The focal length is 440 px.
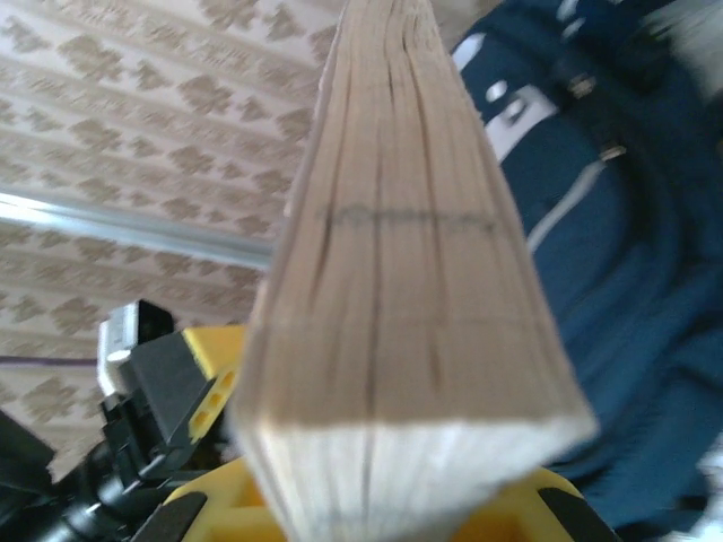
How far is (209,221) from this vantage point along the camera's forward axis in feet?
2.797

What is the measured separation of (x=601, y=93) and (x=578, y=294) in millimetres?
152

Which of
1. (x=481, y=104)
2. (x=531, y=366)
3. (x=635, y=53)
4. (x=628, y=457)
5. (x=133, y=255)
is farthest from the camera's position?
(x=133, y=255)

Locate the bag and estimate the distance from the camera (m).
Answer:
(616,237), 0.255 m

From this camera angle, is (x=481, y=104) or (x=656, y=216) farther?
(x=481, y=104)

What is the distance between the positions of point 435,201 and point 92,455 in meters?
0.284

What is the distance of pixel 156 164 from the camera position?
2.328 feet

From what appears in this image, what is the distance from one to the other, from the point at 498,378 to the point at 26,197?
93.4 centimetres

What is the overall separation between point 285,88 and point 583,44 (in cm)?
38.0

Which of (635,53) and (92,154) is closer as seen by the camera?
(635,53)

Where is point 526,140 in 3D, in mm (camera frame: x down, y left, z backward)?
(-106, -131, -356)

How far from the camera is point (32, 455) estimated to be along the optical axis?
25.4 cm

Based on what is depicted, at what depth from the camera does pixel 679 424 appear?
238 mm

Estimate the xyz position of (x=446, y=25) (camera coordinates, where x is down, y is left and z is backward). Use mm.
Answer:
(-288, -96, -514)

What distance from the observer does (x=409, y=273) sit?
0.201 ft

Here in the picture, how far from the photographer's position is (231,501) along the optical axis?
60mm

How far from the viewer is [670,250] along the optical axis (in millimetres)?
247

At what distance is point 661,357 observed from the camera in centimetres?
24.2
